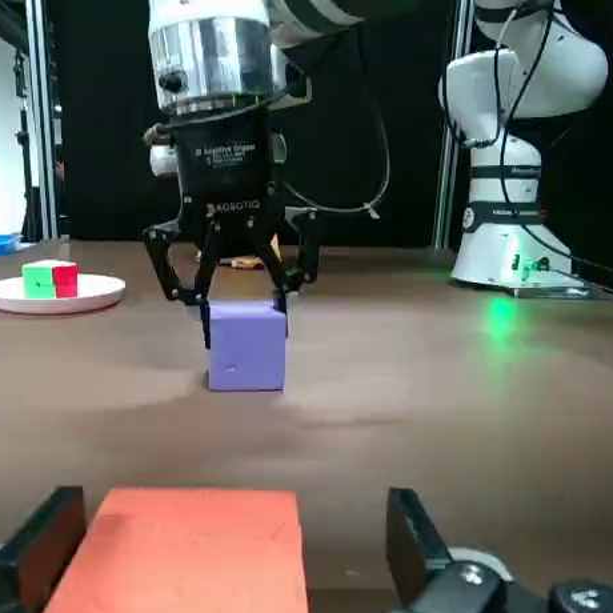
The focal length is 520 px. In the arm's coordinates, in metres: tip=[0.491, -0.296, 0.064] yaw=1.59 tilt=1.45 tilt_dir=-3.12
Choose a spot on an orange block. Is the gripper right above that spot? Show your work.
Orange block: at (195, 561)
Going straight down, the gripper lands at: (238, 509)
Offset right in the picture ~ -0.010 m
Offset up in the picture ~ -0.024 m
Picture right, in the arm's axes = (cos(yaw), sin(yaw)) = (cos(1.59), sin(1.59)) = (-0.019, 1.000)
Picture up, in the arm's axes = (-sin(yaw), cos(yaw)) = (-1.000, -0.019)
Move = offset right * picture right + offset up * picture up = -0.010 * (-0.019, 1.000) + (-0.024) * (-1.000, -0.019) = (0.024, -0.010) m
Target = tip + move = (0.491, -0.296) + (0.024, -0.010) = (0.515, -0.306) m
Distance to move = sqrt(0.024**2 + (-0.010)**2) = 0.026 m
Lined up (within 0.02 m)? 0.026 >= 0.02, so no
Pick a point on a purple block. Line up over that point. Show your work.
Purple block: at (247, 344)
Going straight down, the gripper lands at: (238, 509)
Offset right in the picture ~ -0.011 m
Offset up in the picture ~ 0.248 m
Picture right, in the arm's axes = (cos(yaw), sin(yaw)) = (cos(1.59), sin(1.59)) = (-0.019, 1.000)
Picture up, in the arm's axes = (-sin(yaw), cos(yaw)) = (-1.000, -0.019)
Move = offset right * picture right + offset up * picture up = -0.011 * (-0.019, 1.000) + 0.248 * (-1.000, -0.019) = (-0.248, -0.016) m
Target = tip + move = (0.491, -0.296) + (-0.248, -0.016) = (0.243, -0.312) m
Distance to move = sqrt((-0.248)**2 + (-0.016)**2) = 0.249 m
Lined up before moving (within 0.02 m)? 0.249 >= 0.02, so no
